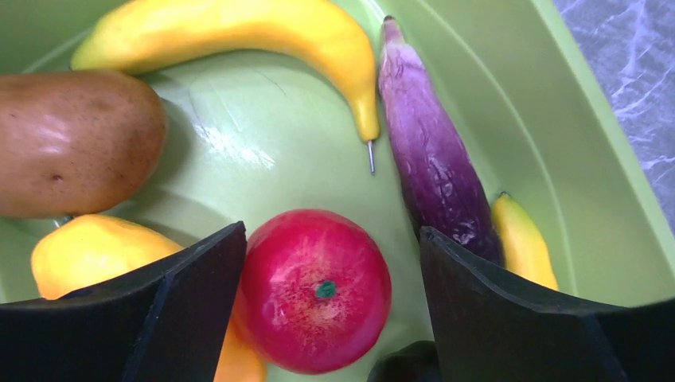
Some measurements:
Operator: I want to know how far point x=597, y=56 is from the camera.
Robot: Approx. 9.6 inches
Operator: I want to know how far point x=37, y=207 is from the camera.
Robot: Approx. 5.6 inches
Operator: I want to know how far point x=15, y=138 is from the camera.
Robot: Approx. 5.2 inches
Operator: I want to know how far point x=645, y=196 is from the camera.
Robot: Approx. 6.1 inches
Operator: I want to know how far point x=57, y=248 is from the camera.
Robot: Approx. 5.5 inches
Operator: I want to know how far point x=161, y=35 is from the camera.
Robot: Approx. 6.5 inches
